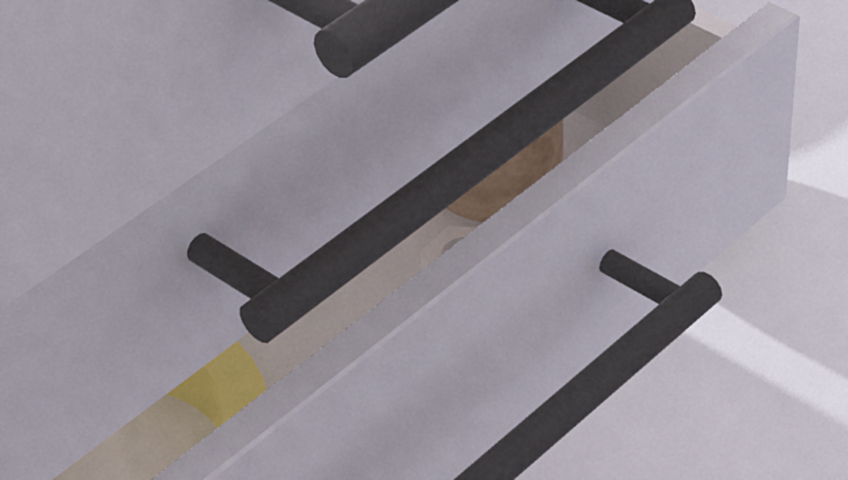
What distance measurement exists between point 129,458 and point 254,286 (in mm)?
163

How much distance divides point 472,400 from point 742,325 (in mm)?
246

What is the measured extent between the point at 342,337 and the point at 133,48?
0.178 meters

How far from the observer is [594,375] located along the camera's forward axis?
659mm

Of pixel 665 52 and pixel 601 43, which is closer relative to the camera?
pixel 601 43

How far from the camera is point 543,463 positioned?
33.42 inches

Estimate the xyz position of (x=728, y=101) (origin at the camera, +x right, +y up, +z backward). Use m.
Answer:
(0.093, 0.043, -0.717)

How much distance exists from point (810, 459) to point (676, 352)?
0.072m

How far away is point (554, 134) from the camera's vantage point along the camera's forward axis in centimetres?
76.0

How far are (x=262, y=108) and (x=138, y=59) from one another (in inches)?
1.75

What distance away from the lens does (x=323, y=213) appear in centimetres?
60.4

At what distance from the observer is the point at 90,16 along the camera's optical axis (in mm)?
453

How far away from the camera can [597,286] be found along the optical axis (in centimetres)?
70.5

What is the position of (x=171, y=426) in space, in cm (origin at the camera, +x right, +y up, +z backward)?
(-7.7, -5.7, -71.0)

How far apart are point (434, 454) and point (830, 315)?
27.5cm

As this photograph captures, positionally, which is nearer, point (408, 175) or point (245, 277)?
point (245, 277)

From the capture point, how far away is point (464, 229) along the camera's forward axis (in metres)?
0.751

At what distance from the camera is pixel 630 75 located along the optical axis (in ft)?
2.572

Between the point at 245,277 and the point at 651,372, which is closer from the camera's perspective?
the point at 245,277

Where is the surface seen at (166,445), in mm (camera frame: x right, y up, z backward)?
(-78, -62, -704)

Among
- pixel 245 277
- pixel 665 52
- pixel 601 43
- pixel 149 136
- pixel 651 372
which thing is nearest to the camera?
pixel 149 136

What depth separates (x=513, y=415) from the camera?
70.0 cm

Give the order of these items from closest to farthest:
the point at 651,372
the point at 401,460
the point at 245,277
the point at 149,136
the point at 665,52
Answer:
1. the point at 149,136
2. the point at 245,277
3. the point at 401,460
4. the point at 665,52
5. the point at 651,372
